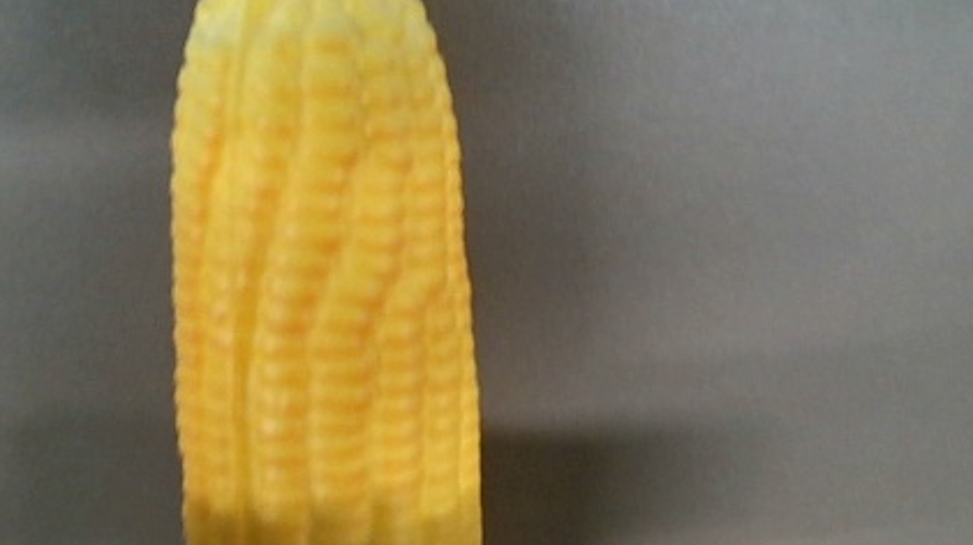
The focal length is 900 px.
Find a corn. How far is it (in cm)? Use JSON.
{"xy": [329, 430], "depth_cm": 13.0}
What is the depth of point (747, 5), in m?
0.149
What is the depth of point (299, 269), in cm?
12.5
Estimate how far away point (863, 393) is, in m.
0.171
